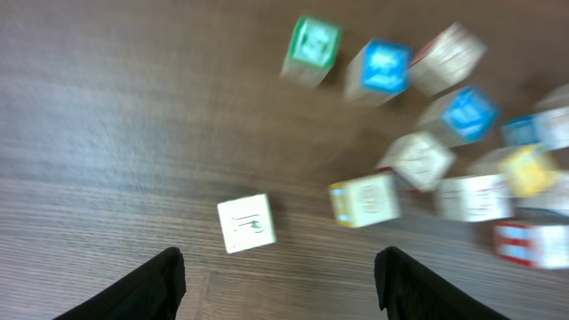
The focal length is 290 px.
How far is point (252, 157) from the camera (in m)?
0.205
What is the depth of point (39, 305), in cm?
17.7
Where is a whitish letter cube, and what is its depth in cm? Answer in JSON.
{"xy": [247, 230], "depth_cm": 17.1}
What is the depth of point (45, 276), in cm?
17.9
